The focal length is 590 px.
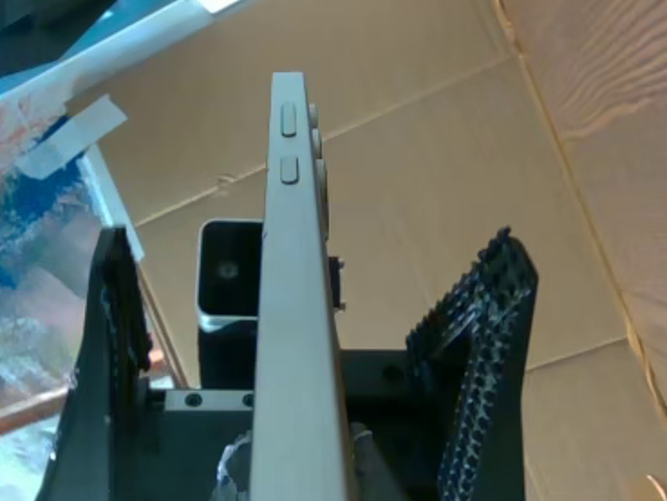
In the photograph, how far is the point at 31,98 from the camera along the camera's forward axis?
0.821m

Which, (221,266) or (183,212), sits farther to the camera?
(183,212)

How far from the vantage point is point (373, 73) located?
0.754m

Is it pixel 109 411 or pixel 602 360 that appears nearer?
pixel 109 411

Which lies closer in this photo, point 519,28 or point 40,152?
point 519,28

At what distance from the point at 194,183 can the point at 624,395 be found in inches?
24.24

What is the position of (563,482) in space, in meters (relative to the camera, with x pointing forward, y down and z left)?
(0.770, 0.298, -0.294)

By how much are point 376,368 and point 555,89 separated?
0.561 meters

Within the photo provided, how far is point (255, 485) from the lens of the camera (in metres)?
0.067

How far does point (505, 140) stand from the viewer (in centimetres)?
74.0

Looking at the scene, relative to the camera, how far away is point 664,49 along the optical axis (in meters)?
0.407

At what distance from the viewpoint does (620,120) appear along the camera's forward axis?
0.523m

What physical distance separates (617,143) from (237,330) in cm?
45.9

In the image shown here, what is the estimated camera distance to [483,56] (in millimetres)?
736

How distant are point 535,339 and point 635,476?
21.1 centimetres

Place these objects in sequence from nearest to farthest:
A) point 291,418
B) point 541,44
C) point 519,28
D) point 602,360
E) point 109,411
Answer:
point 291,418 → point 109,411 → point 541,44 → point 519,28 → point 602,360

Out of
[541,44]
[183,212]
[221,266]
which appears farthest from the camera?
[183,212]

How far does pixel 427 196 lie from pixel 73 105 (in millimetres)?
511

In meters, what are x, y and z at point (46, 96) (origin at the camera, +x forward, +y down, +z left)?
(0.817, -0.222, 0.415)

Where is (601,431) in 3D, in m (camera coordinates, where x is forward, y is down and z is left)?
(0.757, 0.227, -0.334)

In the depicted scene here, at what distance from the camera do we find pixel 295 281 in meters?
0.094

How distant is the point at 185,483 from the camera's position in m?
0.168

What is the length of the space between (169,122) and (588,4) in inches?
20.71
